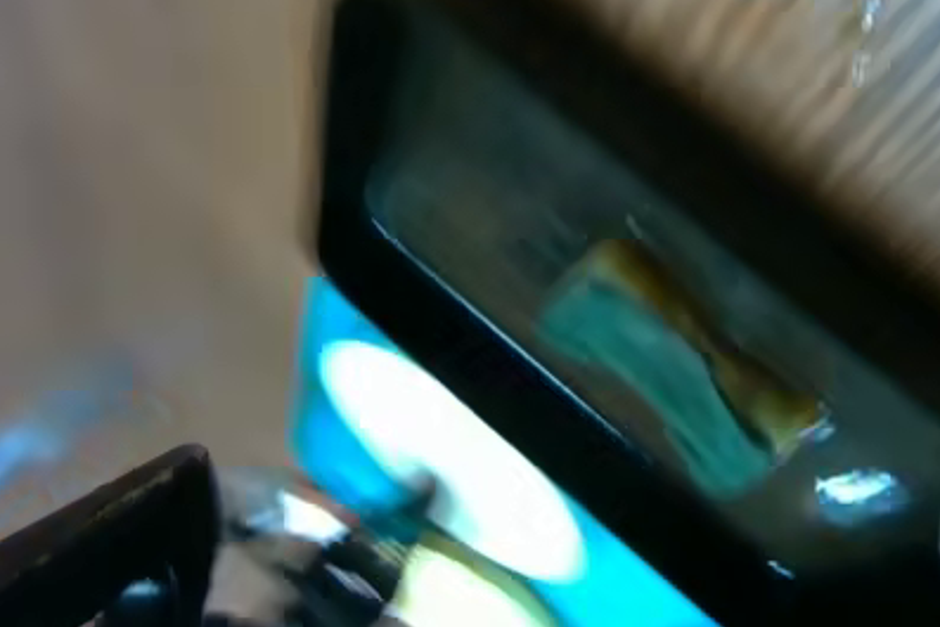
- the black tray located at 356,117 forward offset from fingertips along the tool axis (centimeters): 20.4
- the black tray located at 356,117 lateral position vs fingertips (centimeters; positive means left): +8.6
